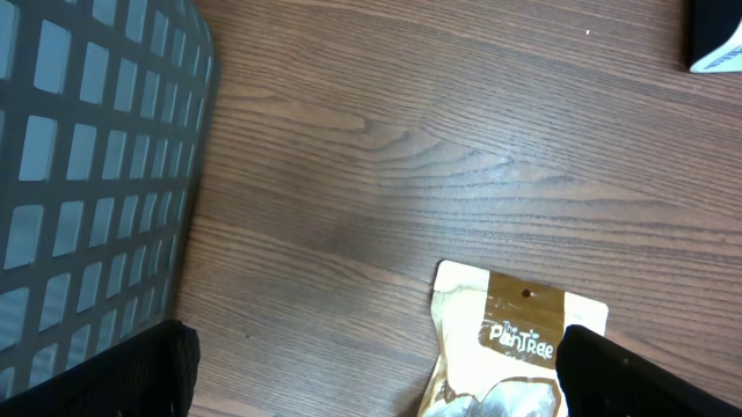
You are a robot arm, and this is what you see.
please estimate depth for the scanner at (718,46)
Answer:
About 27.6 cm from the camera.
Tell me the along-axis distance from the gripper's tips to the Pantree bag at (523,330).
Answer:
The Pantree bag at (523,330): 16.0 cm.
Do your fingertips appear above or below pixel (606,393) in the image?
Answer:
In the image, the fingertips are above pixel (606,393).
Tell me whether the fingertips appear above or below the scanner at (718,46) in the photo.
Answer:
In the photo, the fingertips are below the scanner at (718,46).
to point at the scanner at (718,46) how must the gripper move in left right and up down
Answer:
Shift it 25.5 cm to the right and 5.9 cm up.
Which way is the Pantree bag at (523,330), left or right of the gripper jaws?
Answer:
The answer is right.
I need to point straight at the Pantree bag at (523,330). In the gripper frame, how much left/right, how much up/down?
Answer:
The in-plane displacement from the gripper axis to the Pantree bag at (523,330) amounts to 12.3 cm to the right and 15.1 cm down.
